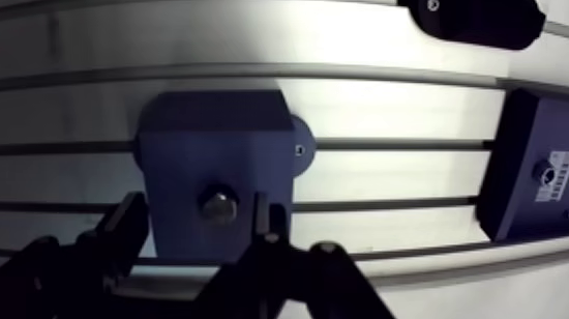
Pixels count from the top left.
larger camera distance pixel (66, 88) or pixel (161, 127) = pixel (66, 88)
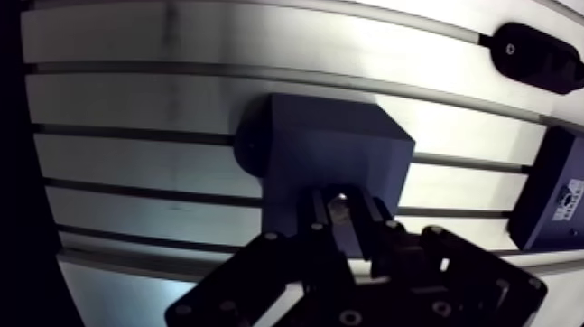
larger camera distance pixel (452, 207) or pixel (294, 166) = pixel (452, 207)
